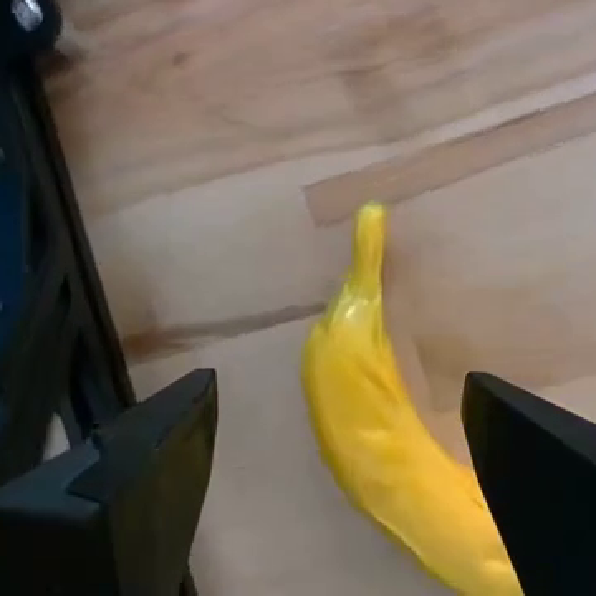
(1) pointing at the yellow banana @ x=394, y=444: required horizontal and vertical move
A rough figure will do.
Solution: Right: 2 centimetres, down: 4 centimetres.
(2) how much further forward from the gripper tips to the yellow banana @ x=394, y=444
A rough figure will do.
Solution: Roughly 4 centimetres.
